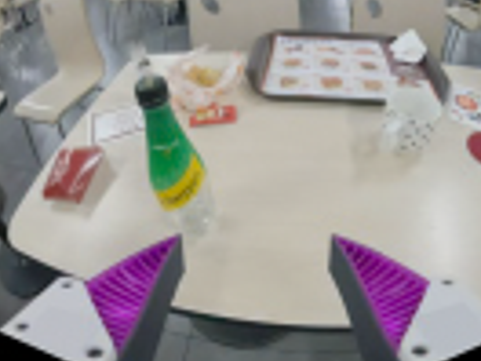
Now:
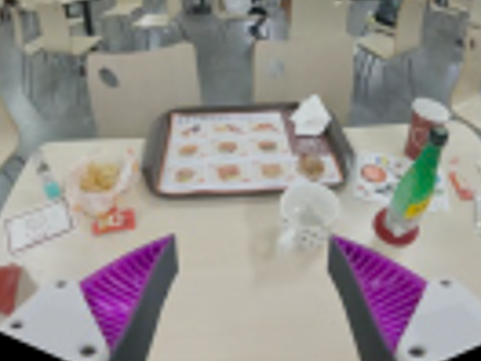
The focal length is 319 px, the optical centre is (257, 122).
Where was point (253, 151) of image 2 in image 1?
[354, 68]
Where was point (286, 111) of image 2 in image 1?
[384, 42]
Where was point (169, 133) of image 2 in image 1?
[272, 48]
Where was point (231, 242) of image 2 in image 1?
[333, 139]
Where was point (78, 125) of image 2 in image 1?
hidden
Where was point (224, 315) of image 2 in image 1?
[322, 204]
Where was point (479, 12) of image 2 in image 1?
out of view
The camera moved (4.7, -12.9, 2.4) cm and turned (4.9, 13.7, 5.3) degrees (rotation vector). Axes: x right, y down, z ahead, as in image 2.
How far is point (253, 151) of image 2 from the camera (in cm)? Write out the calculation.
Same point in image 1: (354, 68)
Lens distortion: too large to triangulate
Depth ≈ 67.4 cm
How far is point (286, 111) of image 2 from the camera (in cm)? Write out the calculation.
Same point in image 1: (384, 42)
Lens distortion: too large to triangulate
Depth ≈ 80.5 cm
